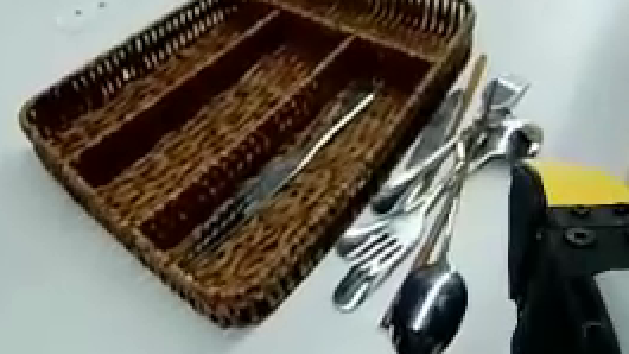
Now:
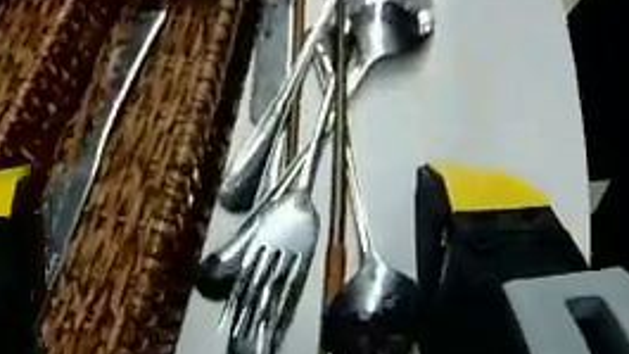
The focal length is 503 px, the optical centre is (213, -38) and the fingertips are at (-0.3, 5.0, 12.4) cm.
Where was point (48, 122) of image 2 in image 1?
[280, 131]
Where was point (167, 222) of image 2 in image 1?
[334, 203]
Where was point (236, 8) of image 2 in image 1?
[419, 102]
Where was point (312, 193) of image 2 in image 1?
[427, 215]
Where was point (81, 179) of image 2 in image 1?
[290, 167]
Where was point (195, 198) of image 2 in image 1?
[356, 195]
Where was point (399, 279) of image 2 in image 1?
[457, 279]
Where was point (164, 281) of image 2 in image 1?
[319, 236]
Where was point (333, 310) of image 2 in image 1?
[409, 282]
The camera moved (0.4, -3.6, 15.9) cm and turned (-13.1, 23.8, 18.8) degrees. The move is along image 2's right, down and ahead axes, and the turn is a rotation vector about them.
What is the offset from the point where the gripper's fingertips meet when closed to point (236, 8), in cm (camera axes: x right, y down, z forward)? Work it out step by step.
Same point in image 1: (419, 102)
Lens distortion: too large to triangulate
Estimated depth ≈ 23.4 cm
Right of the camera = (x − centre x) × depth ÷ focal length = (236 − 213) × 23.4 ÷ 503 = 1.1 cm
Down from the camera = (y − centre y) × depth ÷ focal length = (8 − (-38)) × 23.4 ÷ 503 = 2.1 cm
From the fingertips = (right, down, depth) − fingertips = (1.1, 2.1, 23.4) − (-0.3, 5.0, 12.4) = (1.4, -2.9, 11.0) cm
Would the fingertips close on that exact spot? no
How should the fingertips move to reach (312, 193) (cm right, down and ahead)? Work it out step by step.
Same point in image 1: (427, 215)
Lens distortion: too large to triangulate
Estimated depth ≈ 20.5 cm
Right of the camera ≈ 4.4 cm
Down from the camera ≈ 10.3 cm
From the fingertips = (right, down, depth) − fingertips = (4.4, 10.3, 20.5) − (-0.3, 5.0, 12.4) = (4.7, 5.3, 8.1) cm
Would the fingertips close on that exact spot? no
